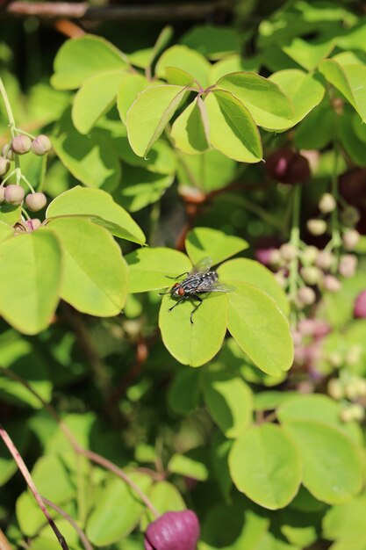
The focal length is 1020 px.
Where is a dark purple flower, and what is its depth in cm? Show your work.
Pixel: (173, 531)
Edge pixels: (144, 540), (198, 524)
Size in pixels = √((198 - 144)² + (540 - 524)²) = 56 px
Physical size ≈ 1.3 cm
Distance from the camera = focal length · physical size / size in pixels = 1020 · 1.3 / 56 = 23.7 cm
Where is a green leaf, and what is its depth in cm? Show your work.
Pixel: (96, 212)
Edge pixels: (56, 197), (144, 235)
Size in pixels = √((144 - 56)² + (235 - 197)²) = 96 px
Physical size ≈ 1.9 cm
Distance from the camera = focal length · physical size / size in pixels = 1020 · 1.9 / 96 = 20.2 cm
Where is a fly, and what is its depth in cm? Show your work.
Pixel: (197, 285)
Edge pixels: (168, 309), (217, 274)
Size in pixels = √((217 - 168)² + (309 - 274)²) = 60 px
Physical size ≈ 1.3 cm
Distance from the camera = focal length · physical size / size in pixels = 1020 · 1.3 / 60 = 22.1 cm
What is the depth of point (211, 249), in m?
0.237
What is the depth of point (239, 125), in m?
0.210
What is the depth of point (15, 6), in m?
0.287
